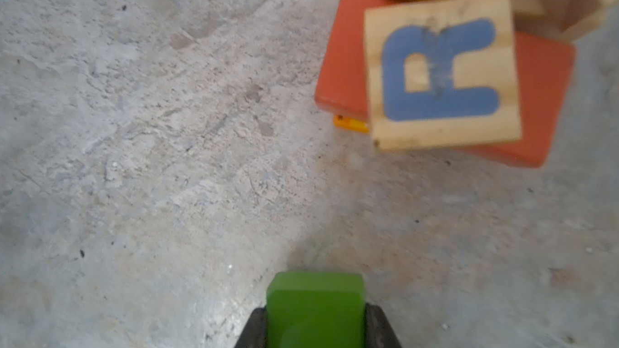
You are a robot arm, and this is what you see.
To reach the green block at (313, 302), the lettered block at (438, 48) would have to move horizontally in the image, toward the left.
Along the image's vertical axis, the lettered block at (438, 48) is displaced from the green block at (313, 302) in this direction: up.
